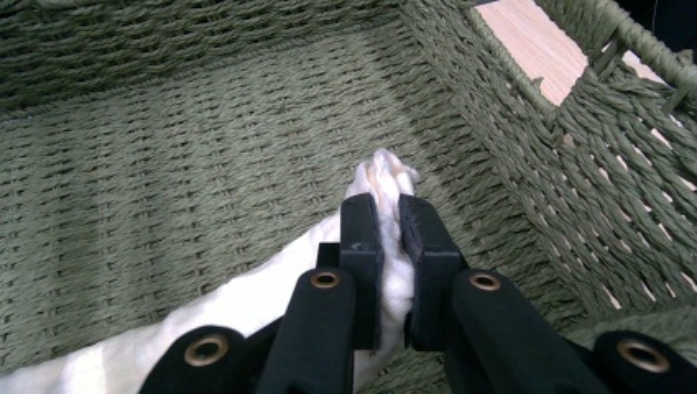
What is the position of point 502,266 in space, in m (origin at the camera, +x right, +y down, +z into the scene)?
(0.083, 0.038, 0.192)

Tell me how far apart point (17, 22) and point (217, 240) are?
0.17 metres

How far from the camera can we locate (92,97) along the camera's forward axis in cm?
25.6

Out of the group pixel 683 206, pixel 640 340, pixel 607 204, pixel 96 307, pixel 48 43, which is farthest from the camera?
pixel 48 43

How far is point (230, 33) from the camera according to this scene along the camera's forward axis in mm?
250

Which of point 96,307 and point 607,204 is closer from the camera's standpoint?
point 607,204

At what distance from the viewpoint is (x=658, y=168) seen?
12.2 cm

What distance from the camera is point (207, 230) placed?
0.21 m

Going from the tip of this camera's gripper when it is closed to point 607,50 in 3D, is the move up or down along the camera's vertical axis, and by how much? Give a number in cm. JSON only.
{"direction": "up", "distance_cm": 5.9}

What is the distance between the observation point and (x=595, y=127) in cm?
14.1

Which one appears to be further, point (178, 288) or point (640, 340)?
point (178, 288)

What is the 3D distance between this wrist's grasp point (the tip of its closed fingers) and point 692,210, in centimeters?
10.3

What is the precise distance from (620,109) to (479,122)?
9.4cm

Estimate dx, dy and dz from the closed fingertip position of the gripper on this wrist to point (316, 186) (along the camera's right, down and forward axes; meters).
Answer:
(-0.028, -0.013, 0.108)

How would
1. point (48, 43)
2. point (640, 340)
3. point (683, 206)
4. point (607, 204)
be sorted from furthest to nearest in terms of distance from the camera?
point (48, 43)
point (607, 204)
point (683, 206)
point (640, 340)

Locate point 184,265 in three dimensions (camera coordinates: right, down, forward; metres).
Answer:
(-0.091, 0.038, 0.199)

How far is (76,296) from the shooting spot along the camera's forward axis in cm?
19.3

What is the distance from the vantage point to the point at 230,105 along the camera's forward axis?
9.92 inches

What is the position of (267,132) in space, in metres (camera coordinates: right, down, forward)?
(-0.055, -0.044, 0.241)

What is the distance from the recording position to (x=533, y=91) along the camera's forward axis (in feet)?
0.55

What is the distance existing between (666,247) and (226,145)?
0.755 ft

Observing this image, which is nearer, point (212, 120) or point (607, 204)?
point (607, 204)

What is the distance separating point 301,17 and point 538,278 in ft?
0.76

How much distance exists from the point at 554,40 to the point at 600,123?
181 mm

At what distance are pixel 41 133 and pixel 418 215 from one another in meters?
0.28

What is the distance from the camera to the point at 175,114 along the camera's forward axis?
0.819ft

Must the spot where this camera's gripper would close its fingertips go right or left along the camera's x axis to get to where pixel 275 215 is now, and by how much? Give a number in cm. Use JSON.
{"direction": "left", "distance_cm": 5.2}
